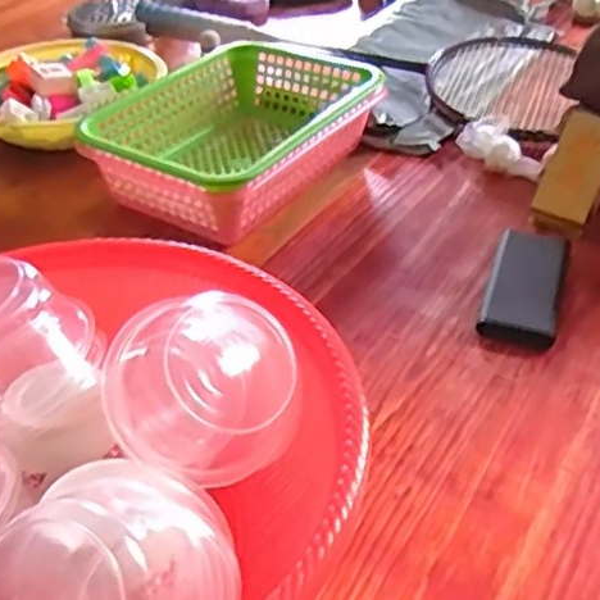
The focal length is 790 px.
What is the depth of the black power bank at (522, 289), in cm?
70.4
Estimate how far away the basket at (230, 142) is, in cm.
87.3
